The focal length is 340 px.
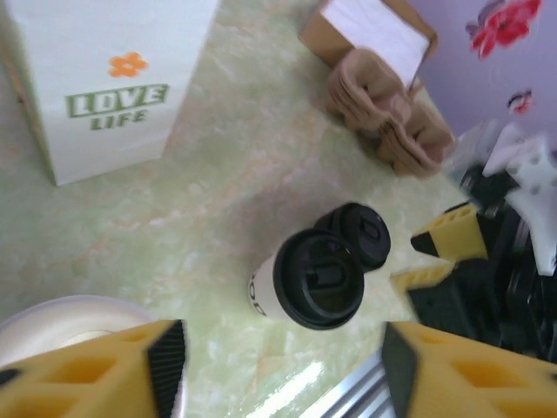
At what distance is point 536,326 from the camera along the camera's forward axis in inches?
6.93

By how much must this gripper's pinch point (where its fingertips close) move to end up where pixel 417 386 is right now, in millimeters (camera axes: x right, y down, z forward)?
(28, 8, -24)

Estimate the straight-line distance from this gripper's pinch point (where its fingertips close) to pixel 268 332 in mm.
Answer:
302

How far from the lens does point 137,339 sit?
78 mm

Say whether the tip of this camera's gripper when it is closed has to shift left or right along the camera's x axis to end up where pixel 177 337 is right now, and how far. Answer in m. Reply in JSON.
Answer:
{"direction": "left", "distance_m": 0.028}

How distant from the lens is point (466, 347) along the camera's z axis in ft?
0.238

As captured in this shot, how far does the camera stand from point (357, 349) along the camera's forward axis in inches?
16.44

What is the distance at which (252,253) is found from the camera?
40.1 cm

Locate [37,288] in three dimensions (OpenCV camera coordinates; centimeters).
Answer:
(-21.4, 7.1, 30.1)

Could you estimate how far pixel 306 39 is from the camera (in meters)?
0.550

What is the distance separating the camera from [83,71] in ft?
0.706

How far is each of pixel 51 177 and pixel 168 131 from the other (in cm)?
12.1

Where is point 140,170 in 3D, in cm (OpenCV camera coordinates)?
(-15.2, -4.2, 37.6)

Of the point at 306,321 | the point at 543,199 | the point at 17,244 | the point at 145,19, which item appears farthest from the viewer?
the point at 17,244

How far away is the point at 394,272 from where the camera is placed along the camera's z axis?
1.582 feet

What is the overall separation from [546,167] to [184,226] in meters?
0.317

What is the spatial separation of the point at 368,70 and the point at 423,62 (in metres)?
0.210

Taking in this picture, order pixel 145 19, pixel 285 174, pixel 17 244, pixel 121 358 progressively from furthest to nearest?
pixel 285 174 → pixel 17 244 → pixel 145 19 → pixel 121 358

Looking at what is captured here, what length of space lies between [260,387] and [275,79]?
405 millimetres

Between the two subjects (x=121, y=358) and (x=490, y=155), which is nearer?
(x=121, y=358)

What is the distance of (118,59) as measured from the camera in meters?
0.221

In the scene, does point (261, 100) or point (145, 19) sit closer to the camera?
point (145, 19)

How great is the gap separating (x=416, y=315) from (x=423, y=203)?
0.365 metres

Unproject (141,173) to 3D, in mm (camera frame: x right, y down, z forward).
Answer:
(-151, -38, 375)

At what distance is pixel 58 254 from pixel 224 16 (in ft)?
1.307

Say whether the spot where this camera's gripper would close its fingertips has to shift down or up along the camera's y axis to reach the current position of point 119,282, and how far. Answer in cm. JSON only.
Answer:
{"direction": "down", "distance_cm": 4.2}

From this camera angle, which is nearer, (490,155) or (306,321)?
(490,155)
